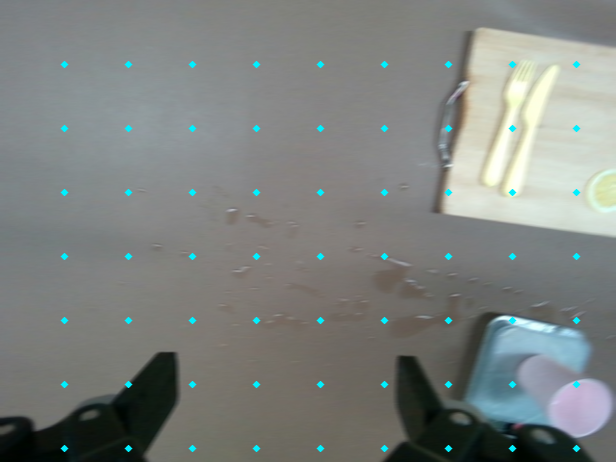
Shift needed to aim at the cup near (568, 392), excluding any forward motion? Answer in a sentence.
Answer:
Shift 319 millimeters right and 151 millimeters down.
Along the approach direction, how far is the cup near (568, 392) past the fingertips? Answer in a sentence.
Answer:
That'd be 268 millimeters.
